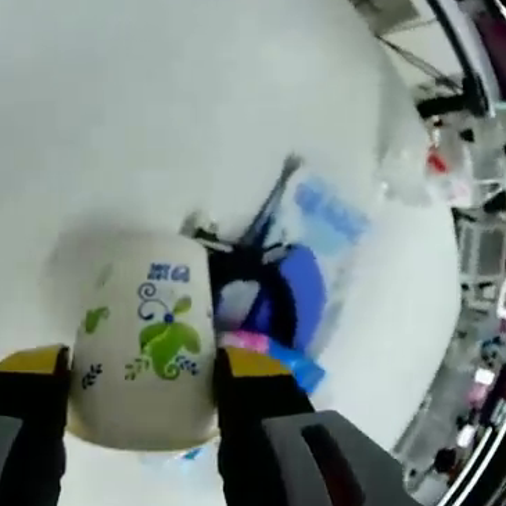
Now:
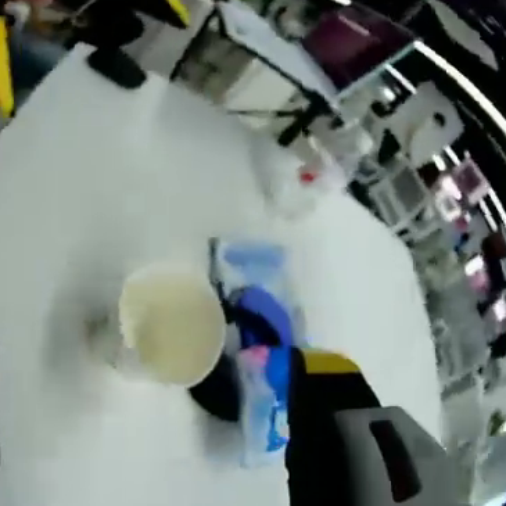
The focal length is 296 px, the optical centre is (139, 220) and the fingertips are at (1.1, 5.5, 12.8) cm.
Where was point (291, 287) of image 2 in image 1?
[350, 273]
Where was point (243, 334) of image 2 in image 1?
[256, 303]
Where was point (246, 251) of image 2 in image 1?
[326, 199]
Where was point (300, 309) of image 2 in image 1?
[340, 306]
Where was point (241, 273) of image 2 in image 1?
[302, 225]
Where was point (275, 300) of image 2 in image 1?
[321, 279]
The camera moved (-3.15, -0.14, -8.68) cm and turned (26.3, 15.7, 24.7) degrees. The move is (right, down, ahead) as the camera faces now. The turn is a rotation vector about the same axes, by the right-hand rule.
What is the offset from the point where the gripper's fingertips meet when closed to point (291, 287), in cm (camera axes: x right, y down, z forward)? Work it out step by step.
Same point in image 1: (350, 273)
Lens distortion: too large to triangulate
Depth ≈ 31.7 cm
Right of the camera ≈ 18.4 cm
Down from the camera ≈ 8.1 cm
From the fingertips = (right, down, depth) − fingertips = (18.4, 8.1, 31.7) − (1.1, 5.5, 12.8) = (17.3, 2.6, 18.9) cm
If I closed now, would that point be between the fingertips? no
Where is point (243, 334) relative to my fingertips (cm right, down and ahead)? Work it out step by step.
Same point in image 1: (256, 303)
Lens distortion: too large to triangulate
Depth ≈ 25.4 cm
Right of the camera ≈ 9.9 cm
Down from the camera ≈ 10.9 cm
From the fingertips = (right, down, depth) − fingertips = (9.9, 10.9, 25.4) − (1.1, 5.5, 12.8) = (8.8, 5.4, 12.6) cm
If I closed now, would that point be between the fingertips? no
